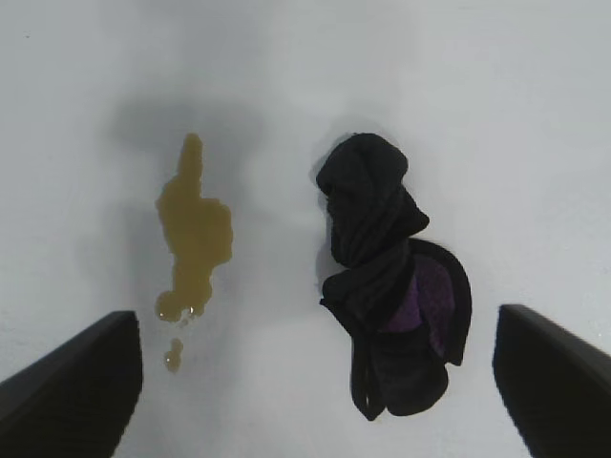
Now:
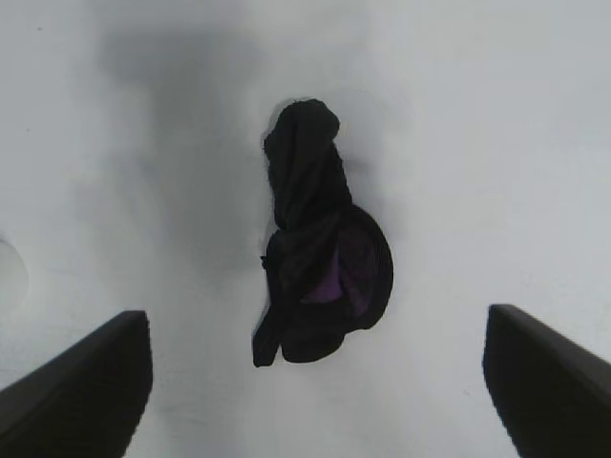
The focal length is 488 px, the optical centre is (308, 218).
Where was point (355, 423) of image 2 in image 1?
[262, 439]
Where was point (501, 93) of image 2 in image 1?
[426, 129]
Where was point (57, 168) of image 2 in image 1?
[7, 160]
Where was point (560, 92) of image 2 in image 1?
[477, 133]
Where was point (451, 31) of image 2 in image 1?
[386, 71]
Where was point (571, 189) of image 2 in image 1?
[481, 221]
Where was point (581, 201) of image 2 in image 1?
[490, 233]
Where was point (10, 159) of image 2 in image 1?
out of view
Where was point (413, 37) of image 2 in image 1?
[354, 73]
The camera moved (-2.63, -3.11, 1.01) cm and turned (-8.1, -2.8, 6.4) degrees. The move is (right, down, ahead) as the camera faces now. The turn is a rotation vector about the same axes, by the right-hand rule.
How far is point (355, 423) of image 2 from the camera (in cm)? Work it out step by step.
In image 1: (262, 439)
Lens distortion: small
With the camera's turn undone = (262, 439) rotated by (8.1, 2.8, -6.4) degrees = (308, 362)
Parallax in y = 362 - 423 = -61 px
Pixels from centre = 362 - 218 = 144 px
Depth = (focal length · move down - pixels from centre · move ahead) / parallax = (488 · (-3.11) - 144 · 1.01) / (-61) = (-1517.68 - 145.44) / (-61) = -1663.12 / (-61) = 27.3 cm
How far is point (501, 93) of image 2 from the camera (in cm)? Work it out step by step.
In image 1: (426, 129)
Lens distortion: small
With the camera's turn undone = (426, 129) rotated by (8.1, 2.8, -6.4) degrees = (441, 39)
Parallax in x = 441 - 501 = -60 px
Pixels from centre = 441 - 308 = 133 px
Depth = (focal length · move right - pixels from centre · move ahead) / parallax = (488 · (-2.63) - 133 · 1.01) / (-60) = (-1283.44 - 134.33) / (-60) = -1417.77 / (-60) = 23.6 cm
